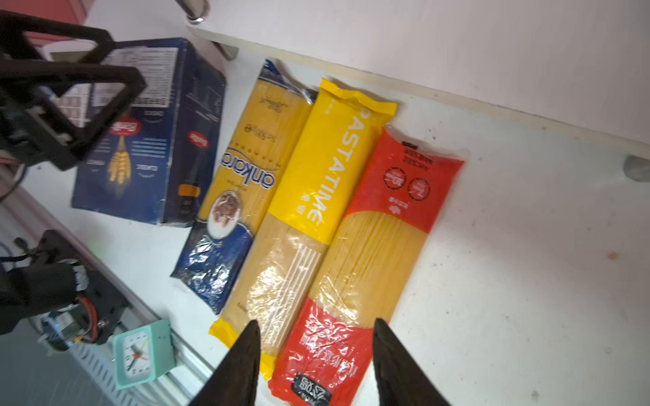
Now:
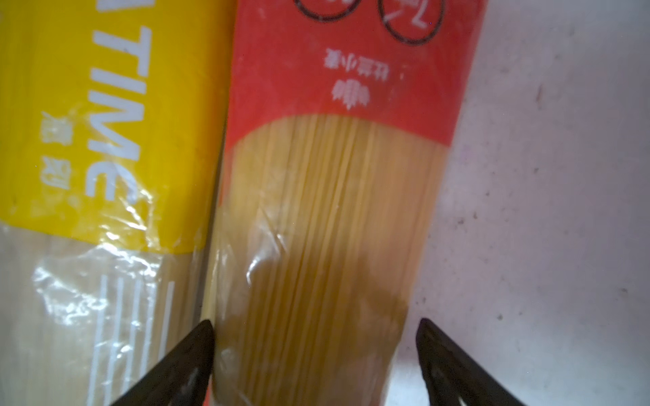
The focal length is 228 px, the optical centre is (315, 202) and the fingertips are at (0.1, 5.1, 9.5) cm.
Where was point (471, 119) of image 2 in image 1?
[444, 226]
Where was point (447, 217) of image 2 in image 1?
[429, 261]
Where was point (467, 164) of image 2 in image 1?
[441, 242]
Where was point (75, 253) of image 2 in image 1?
[296, 234]
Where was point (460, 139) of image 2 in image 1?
[438, 232]
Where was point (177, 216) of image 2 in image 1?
[329, 231]
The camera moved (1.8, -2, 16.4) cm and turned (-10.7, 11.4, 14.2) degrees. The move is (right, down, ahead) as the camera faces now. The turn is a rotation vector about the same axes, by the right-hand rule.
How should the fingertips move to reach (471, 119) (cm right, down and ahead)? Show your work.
In image 1: (444, 226)
Lens distortion: small
With the camera's turn undone = (444, 226) rotated by (10.7, -11.4, -14.2) degrees = (387, 159)
Parallax in x = 387 - 471 = -84 px
Pixels from centre = 387 - 315 = 72 px
Depth = (focal length * move right - pixels from centre * move ahead) / parallax = (228 * 1.8 - 72 * 16.4) / (-84) = (410.4 - 1180.8) / (-84) = -770.4 / (-84) = 9.2 cm
Right of the camera ≈ 6.3 cm
Down from the camera ≈ -3.1 cm
From the fingertips = (right, down, depth) - fingertips = (6.3, -3.1, 9.2) - (0.1, 5.1, 9.5) = (6.2, -8.2, -0.3) cm
If I closed now, would that point be between the fingertips? no
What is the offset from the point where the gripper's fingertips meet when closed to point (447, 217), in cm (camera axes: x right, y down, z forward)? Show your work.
In image 1: (429, 261)
Lens distortion: small
With the camera's turn undone = (429, 261) rotated by (10.7, -11.4, -14.2) degrees = (380, 193)
Parallax in x = 380 - 447 = -67 px
Pixels from centre = 380 - 315 = 65 px
Depth = (focal length * move right - pixels from centre * move ahead) / parallax = (228 * 1.8 - 65 * 16.4) / (-67) = (410.4 - 1066) / (-67) = -655.6 / (-67) = 9.8 cm
Right of the camera = (x - centre x) * depth / focal length = (447 - 315) * 9.8 / 228 = 5.7 cm
Down from the camera = (y - centre y) * depth / focal length = (217 - 202) * 9.8 / 228 = 0.6 cm
From the fingertips = (right, down, depth) - fingertips = (5.7, 0.6, 9.8) - (0.1, 5.1, 9.5) = (5.6, -4.5, 0.3) cm
If I closed now, would that point be between the fingertips? no
